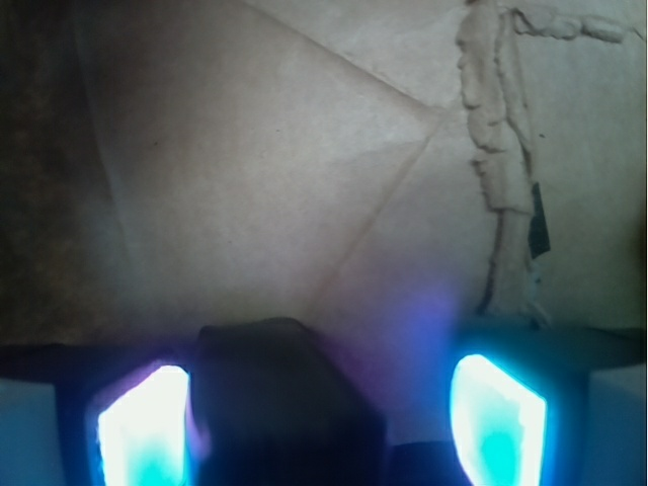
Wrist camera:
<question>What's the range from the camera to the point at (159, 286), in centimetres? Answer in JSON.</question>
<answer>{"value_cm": 8.3}</answer>
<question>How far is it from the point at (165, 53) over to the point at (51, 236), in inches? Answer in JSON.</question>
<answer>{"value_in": 2.1}</answer>
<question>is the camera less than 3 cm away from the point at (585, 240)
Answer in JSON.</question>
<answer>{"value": false}</answer>
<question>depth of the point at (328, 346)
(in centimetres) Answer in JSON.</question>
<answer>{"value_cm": 7.5}</answer>
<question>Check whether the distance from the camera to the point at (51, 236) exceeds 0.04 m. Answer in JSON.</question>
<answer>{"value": true}</answer>
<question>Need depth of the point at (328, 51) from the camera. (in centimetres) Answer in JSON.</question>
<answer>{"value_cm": 6.6}</answer>
